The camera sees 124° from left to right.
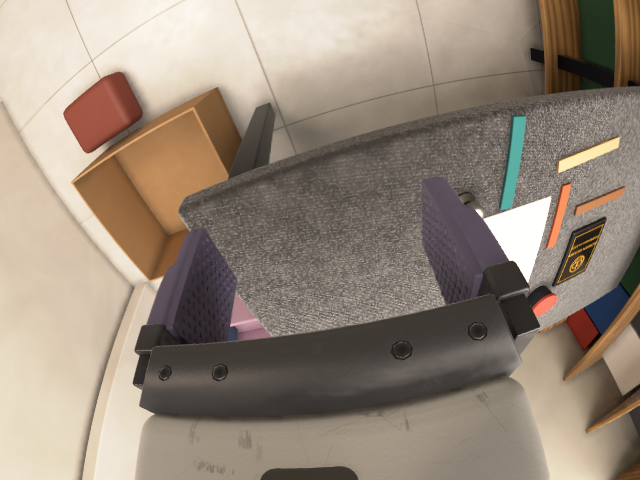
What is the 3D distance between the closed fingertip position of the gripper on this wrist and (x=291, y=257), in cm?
37.3

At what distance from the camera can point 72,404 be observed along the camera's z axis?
81.4 cm

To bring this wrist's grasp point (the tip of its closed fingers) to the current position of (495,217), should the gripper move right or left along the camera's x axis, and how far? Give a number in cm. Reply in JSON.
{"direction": "right", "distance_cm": 32.9}

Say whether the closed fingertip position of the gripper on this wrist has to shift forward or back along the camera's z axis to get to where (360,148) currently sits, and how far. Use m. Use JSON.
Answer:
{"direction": "forward", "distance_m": 0.256}

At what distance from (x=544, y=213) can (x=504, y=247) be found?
11.7cm

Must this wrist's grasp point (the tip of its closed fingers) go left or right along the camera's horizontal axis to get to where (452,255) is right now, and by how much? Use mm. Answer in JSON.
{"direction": "right", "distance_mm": 45}

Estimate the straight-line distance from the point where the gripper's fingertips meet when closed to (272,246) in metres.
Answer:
0.36

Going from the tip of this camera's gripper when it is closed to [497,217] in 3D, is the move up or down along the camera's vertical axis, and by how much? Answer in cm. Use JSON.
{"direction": "up", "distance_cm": 4.0}

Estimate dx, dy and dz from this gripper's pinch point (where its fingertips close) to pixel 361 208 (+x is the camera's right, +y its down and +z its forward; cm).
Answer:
(6.5, -4.6, 31.7)

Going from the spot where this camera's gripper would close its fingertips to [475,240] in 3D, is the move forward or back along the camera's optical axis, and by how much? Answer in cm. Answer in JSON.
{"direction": "back", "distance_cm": 4.9}

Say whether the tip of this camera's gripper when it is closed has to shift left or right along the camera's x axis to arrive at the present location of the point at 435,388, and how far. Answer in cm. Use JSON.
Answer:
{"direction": "right", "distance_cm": 2.4}

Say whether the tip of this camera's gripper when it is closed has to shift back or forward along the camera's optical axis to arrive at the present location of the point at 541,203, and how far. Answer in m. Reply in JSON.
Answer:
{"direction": "forward", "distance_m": 0.341}

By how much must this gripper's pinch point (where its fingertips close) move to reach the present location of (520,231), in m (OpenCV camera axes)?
(0.418, -0.016, 0.384)

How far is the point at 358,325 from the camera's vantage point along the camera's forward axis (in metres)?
0.07

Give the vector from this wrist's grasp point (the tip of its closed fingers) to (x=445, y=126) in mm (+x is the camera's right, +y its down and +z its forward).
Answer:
(180, -159, 241)

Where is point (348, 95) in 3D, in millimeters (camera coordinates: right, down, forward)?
(105, -532, 993)

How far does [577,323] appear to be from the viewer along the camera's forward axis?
47.85 inches

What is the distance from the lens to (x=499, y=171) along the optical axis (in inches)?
16.67

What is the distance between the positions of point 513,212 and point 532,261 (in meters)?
0.21

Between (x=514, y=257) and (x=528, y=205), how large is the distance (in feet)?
0.48
